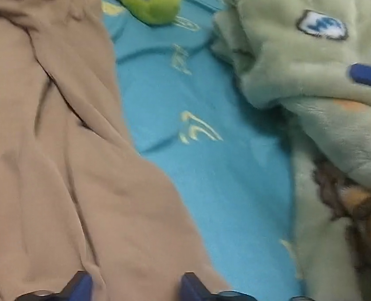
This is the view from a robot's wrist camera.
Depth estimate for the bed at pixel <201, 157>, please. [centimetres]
29.2

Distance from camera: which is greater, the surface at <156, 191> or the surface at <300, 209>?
surface at <300, 209>

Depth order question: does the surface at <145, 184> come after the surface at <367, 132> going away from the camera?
no

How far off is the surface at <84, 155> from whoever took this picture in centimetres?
19.8

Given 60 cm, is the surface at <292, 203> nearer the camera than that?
yes

